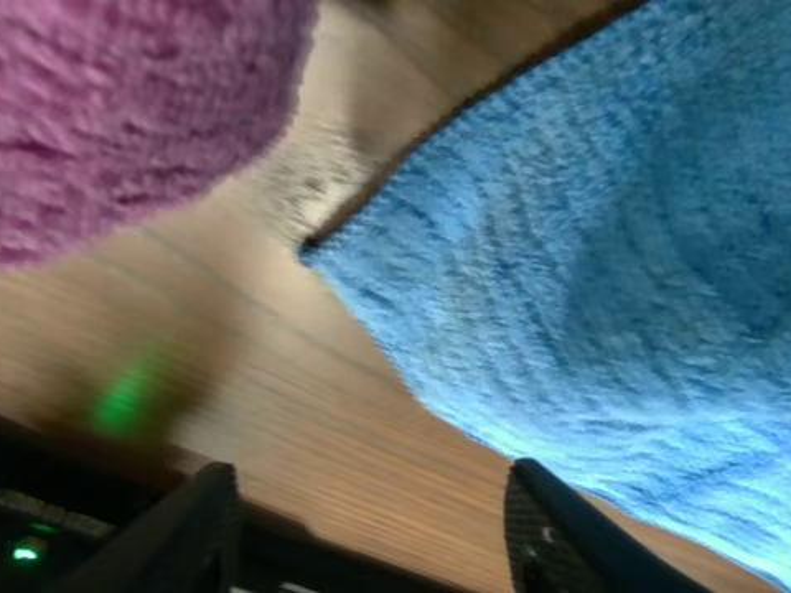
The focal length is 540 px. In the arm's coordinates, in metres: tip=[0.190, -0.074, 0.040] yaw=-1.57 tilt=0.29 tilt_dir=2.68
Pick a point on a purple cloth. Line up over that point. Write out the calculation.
Purple cloth: at (40, 117)
Spot straight below the gripper: (386, 295)
Error right in the picture ≈ -0.024 m
Error up in the picture ≈ 0.071 m
Picture right, in the arm's axes = (cos(yaw), sin(yaw)) = (cos(-1.57), sin(-1.57)) = (0.001, -1.000)
Picture up, in the arm's axes = (-sin(yaw), cos(yaw)) = (1.000, 0.001)
Move = error right × picture right + error up × picture up = -0.024 × (0.001, -1.000) + 0.071 × (1.000, 0.001) = (0.071, 0.024) m
Target = tip + move = (0.190, -0.074) + (0.071, 0.024) = (0.261, -0.050) m
Distance to move = √(0.071² + 0.024²) = 0.075 m
Already lined up (within 0.02 m)? 0.075 ≥ 0.02, so no
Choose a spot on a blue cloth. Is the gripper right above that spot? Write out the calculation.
Blue cloth: at (605, 269)
Spot straight below the gripper: (386, 295)
Error right in the picture ≈ 0.044 m
Error up in the picture ≈ 0.023 m
Picture right, in the arm's axes = (cos(yaw), sin(yaw)) = (cos(-1.57), sin(-1.57)) = (0.001, -1.000)
Picture up, in the arm's axes = (-sin(yaw), cos(yaw)) = (1.000, 0.001)
Move = error right × picture right + error up × picture up = 0.044 × (0.001, -1.000) + 0.023 × (1.000, 0.001) = (0.023, -0.044) m
Target = tip + move = (0.190, -0.074) + (0.023, -0.044) = (0.213, -0.118) m
Distance to move = √(0.023² + (-0.044)²) = 0.050 m
Lined up (within 0.02 m)? 0.050 ≥ 0.02, so no
